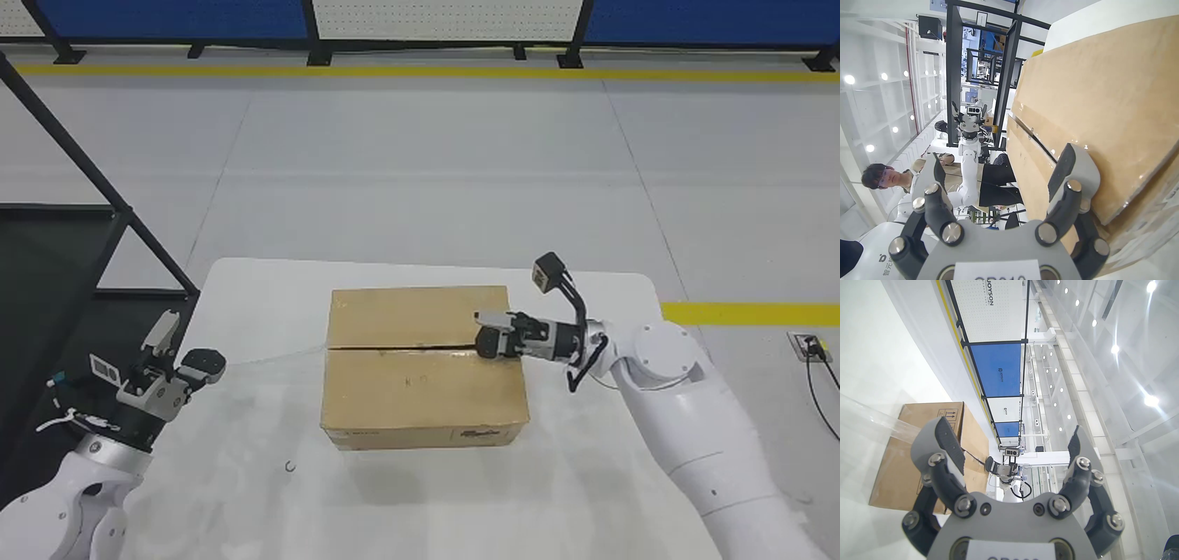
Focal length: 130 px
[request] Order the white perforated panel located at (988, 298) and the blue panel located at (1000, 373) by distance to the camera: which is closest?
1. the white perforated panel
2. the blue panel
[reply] 1
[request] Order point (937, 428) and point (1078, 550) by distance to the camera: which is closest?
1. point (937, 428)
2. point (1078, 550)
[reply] 2
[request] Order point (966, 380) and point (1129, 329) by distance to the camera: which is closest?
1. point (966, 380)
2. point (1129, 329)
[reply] 1
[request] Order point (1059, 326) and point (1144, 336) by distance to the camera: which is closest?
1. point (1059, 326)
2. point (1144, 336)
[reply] 2
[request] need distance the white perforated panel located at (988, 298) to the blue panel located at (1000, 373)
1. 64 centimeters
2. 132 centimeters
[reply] 2
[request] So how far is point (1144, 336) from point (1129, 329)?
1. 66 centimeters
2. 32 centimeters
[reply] 1
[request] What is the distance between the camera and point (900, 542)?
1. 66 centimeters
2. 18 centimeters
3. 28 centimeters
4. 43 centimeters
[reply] 3
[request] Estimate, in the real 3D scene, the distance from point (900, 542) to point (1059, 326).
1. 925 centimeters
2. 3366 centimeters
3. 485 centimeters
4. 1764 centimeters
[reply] 1
